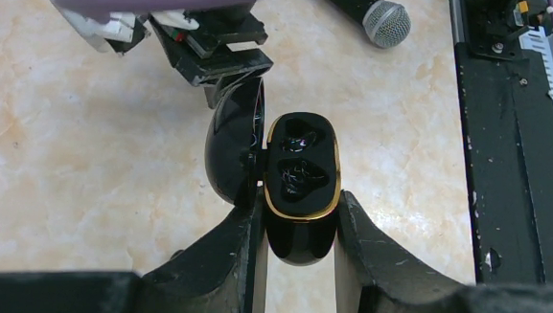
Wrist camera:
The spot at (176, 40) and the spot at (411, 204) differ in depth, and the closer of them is the spot at (176, 40).
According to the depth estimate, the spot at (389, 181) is 41 cm from the camera.
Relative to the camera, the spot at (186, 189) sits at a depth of 39 cm.
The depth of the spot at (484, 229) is 40 cm.
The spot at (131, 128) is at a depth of 41 cm.
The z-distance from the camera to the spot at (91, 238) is 36 cm.
